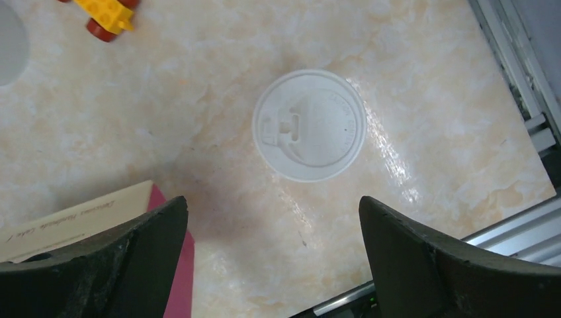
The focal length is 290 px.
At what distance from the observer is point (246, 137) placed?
34.2 centimetres

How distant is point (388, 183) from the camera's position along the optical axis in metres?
0.338

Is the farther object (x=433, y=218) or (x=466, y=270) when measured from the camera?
(x=433, y=218)

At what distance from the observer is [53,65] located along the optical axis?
0.345m

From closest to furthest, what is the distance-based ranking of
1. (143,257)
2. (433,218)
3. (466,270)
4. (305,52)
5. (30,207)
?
(466,270) < (143,257) < (305,52) < (433,218) < (30,207)

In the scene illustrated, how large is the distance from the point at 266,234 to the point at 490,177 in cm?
27.2

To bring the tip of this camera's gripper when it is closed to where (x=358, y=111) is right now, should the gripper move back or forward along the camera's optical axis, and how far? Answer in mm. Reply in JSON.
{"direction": "forward", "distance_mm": 64}

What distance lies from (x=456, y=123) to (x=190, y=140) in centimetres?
30.9

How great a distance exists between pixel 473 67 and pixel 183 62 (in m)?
0.322

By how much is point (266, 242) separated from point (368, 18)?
0.943 feet

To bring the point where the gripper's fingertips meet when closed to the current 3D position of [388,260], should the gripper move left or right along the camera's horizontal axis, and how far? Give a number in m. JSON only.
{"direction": "right", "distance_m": 0.046}

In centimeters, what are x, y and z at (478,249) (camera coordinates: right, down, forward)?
(5.8, 2.6, 8.3)

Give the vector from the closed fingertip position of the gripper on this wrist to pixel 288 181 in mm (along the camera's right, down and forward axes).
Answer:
(13, 5, 200)

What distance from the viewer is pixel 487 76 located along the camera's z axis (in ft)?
1.002

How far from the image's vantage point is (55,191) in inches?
14.92

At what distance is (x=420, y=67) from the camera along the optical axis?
0.309m

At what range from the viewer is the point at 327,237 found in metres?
0.358

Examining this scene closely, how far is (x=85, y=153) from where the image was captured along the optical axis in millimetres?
364

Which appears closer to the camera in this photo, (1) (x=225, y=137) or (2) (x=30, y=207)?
(1) (x=225, y=137)

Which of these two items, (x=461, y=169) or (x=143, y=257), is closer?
(x=143, y=257)

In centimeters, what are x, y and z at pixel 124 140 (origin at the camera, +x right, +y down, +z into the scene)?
(-19.6, -2.5, 35.6)

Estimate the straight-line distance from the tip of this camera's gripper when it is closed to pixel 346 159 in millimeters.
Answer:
90

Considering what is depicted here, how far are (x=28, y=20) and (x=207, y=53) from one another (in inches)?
8.66

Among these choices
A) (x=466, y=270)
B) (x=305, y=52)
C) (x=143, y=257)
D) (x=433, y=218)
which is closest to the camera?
(x=466, y=270)

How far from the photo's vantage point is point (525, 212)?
33.1cm

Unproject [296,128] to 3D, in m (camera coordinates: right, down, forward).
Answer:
(0.012, -0.025, 0.216)

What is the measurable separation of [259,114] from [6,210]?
41.8cm
